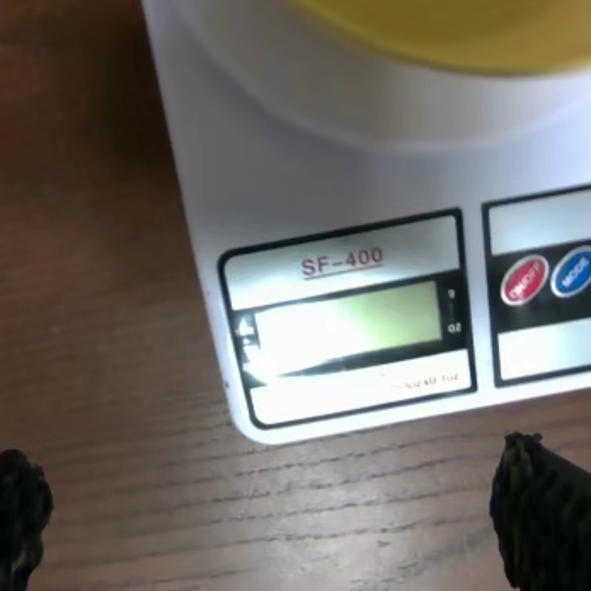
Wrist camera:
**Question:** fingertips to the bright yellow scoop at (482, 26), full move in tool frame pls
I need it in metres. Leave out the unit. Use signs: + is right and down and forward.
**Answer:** (0.046, -0.070, 0.059)

